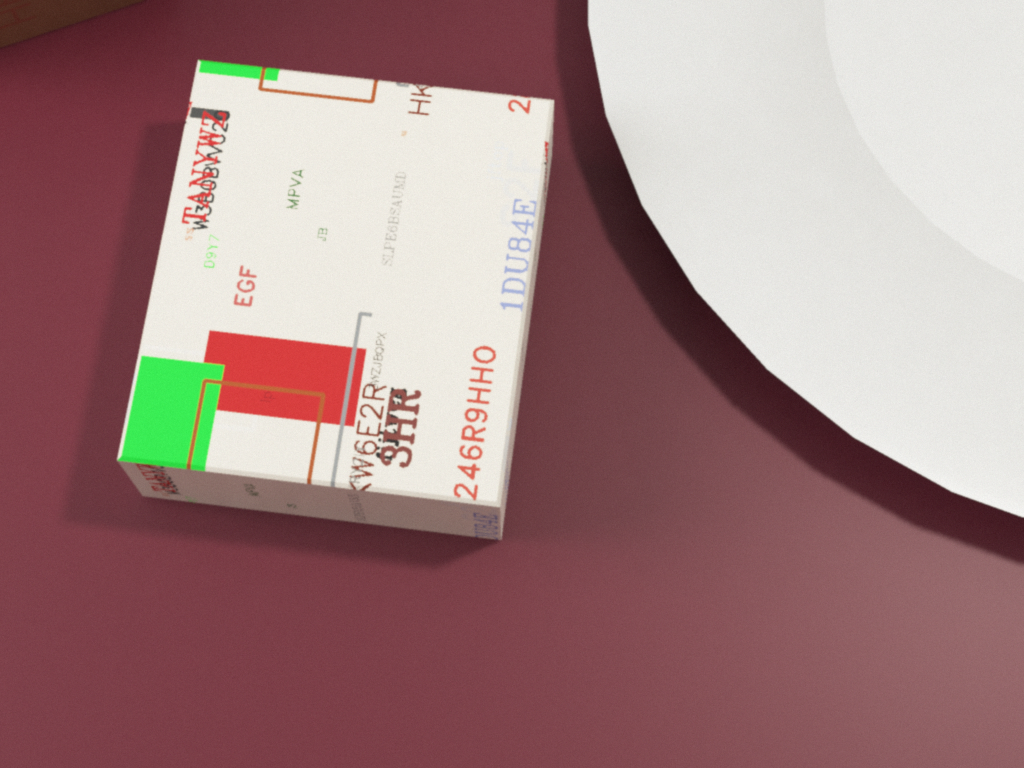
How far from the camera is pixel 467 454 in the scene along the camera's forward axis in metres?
0.365

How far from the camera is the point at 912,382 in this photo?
0.386 m

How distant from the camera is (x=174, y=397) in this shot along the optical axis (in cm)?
36.9

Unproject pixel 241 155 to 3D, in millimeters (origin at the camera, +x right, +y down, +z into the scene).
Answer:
(-56, -47, 386)

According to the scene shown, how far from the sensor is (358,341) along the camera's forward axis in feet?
1.223

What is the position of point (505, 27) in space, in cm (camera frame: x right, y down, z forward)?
(-0.1, -8.2, 42.7)

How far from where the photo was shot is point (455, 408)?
1.208ft

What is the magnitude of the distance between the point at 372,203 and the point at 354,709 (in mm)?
103

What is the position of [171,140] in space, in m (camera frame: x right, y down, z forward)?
(-0.076, -0.055, 0.418)

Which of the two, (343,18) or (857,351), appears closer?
(857,351)

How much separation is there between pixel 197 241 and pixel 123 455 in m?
0.047

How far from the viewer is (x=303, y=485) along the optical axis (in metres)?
0.366

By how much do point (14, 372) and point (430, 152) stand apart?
102 millimetres

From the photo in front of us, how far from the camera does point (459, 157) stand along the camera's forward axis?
38.6 cm

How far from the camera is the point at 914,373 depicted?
38.7cm

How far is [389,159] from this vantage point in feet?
1.265

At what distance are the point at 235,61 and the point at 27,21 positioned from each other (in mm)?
47

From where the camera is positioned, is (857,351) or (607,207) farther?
(607,207)

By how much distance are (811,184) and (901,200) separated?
0.021 m

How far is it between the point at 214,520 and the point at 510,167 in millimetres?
96
